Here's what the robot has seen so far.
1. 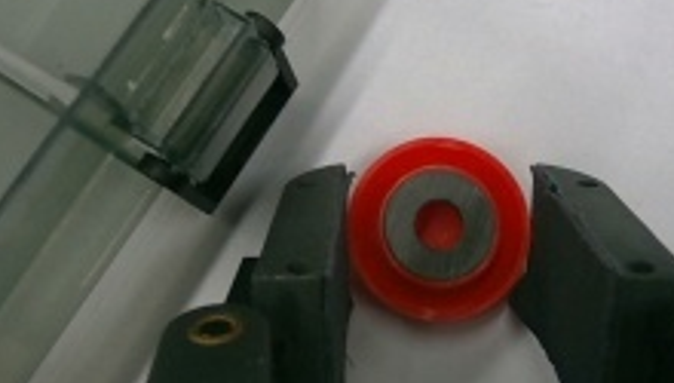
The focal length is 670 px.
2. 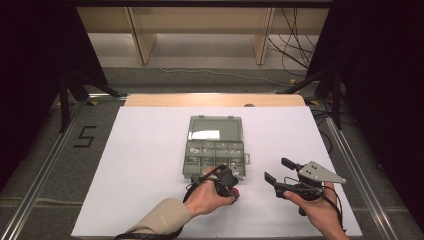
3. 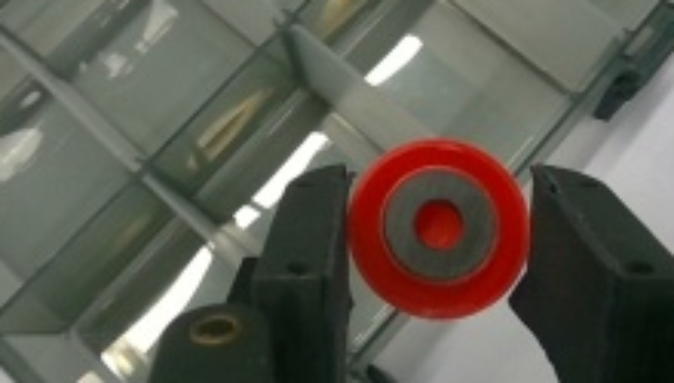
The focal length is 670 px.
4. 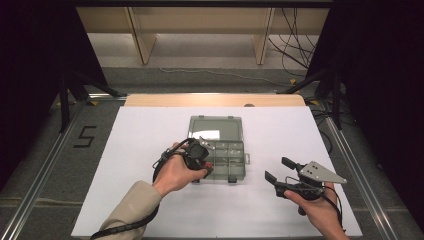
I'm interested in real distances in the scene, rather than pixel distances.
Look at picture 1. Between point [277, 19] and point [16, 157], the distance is 0.051 metres.
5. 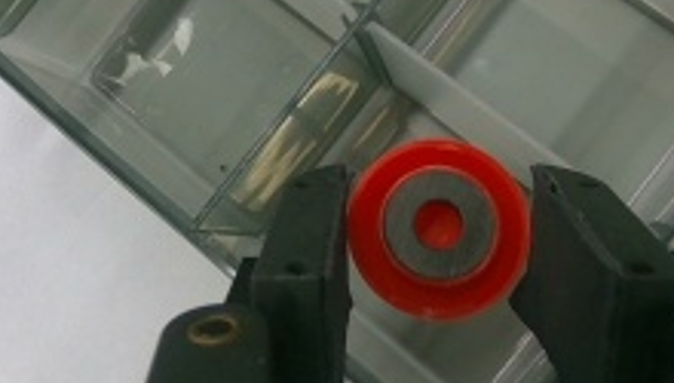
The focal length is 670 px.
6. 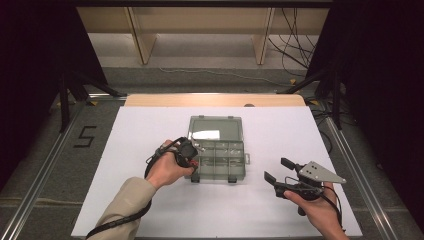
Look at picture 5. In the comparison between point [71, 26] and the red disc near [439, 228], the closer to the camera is the red disc near [439, 228].
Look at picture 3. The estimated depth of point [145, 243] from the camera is 0.185 metres.
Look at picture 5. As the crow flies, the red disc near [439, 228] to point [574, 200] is 0.020 metres.
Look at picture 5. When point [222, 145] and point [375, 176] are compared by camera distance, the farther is point [222, 145].
